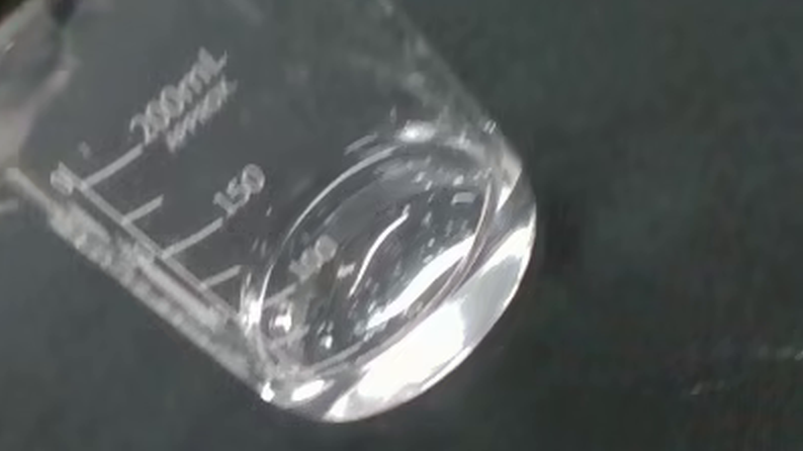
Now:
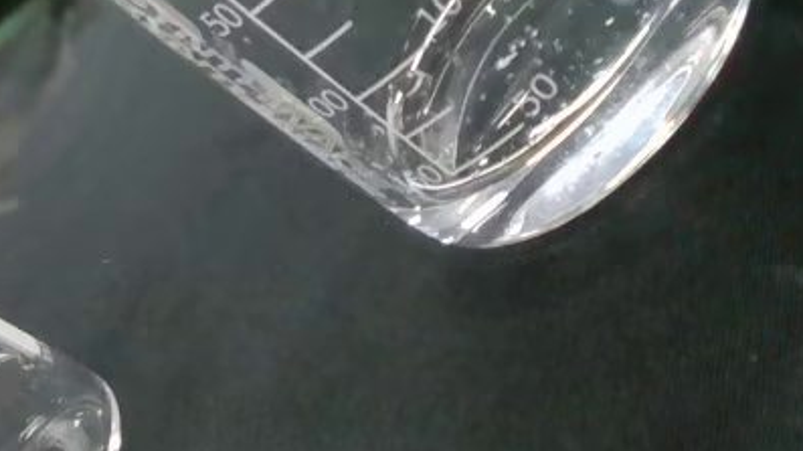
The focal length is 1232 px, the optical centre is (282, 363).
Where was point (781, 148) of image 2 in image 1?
[545, 384]
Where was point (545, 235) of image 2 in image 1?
[367, 419]
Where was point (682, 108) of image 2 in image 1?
[475, 335]
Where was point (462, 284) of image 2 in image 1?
[301, 444]
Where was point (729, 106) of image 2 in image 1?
[510, 341]
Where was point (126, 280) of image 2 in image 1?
out of view
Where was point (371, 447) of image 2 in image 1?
out of view
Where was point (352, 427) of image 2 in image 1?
out of view
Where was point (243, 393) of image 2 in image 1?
out of view
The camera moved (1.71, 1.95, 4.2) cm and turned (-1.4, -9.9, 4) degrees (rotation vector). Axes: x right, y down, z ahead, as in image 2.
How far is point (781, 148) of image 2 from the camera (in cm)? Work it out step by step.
Same point in image 1: (545, 384)
Lens distortion: small
Corrected for the turn = (545, 384) rotated by (1.4, 9.9, -4) degrees = (778, 327)
Disparity in y = 327 - 148 = 179 px
Pixels from centre = 327 - 363 = -36 px
Depth = (focal length · move down - pixels from centre · move ahead) / disparity = (1232 · 1.95 - (-36) · 4.2) / 179 = (2402.4 - (-151.2)) / 179 = 2553.6 / 179 = 14.3 cm
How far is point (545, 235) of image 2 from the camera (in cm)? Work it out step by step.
Same point in image 1: (367, 419)
Lens distortion: small
Corrected for the turn = (367, 419) rotated by (1.4, 9.9, -4) degrees = (588, 376)
Disparity in y = 376 - 235 = 141 px
Pixels from centre = 376 - 363 = 13 px
Depth = (focal length · move down - pixels from centre · move ahead) / disparity = (1232 · 1.95 - 13 · 4.2) / 141 = (2402.4 - 54.6) / 141 = 2347.8 / 141 = 16.7 cm
